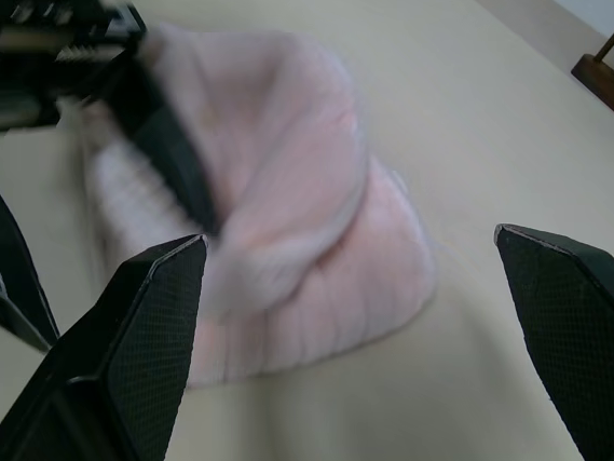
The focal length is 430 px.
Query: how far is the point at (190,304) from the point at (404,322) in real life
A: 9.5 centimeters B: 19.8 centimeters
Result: A
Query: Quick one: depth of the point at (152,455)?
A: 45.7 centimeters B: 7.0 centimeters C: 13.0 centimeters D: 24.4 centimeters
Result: B
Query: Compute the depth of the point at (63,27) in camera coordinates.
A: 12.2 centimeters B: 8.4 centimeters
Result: A
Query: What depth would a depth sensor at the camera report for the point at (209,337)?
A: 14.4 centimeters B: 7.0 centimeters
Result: A
